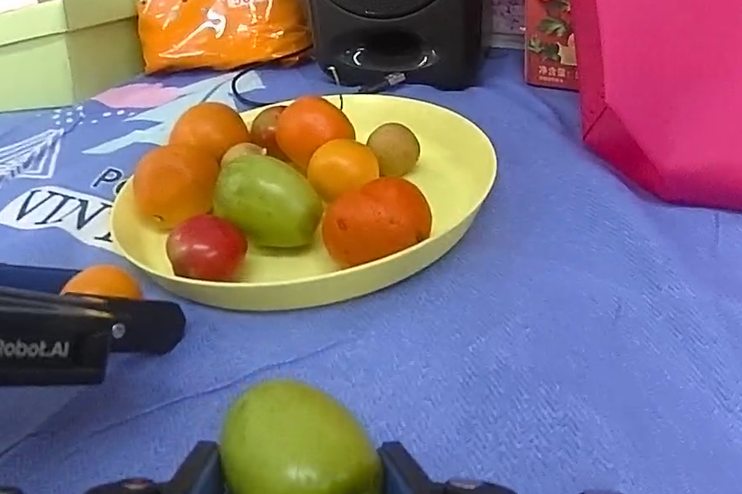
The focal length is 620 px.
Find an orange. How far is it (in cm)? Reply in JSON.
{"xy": [175, 176], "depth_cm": 28.0}
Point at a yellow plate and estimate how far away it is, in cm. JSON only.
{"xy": [458, 164], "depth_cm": 29.2}
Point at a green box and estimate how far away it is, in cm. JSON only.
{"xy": [59, 52], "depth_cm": 45.1}
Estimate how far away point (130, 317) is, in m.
0.193
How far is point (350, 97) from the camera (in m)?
0.348
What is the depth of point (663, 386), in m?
0.173
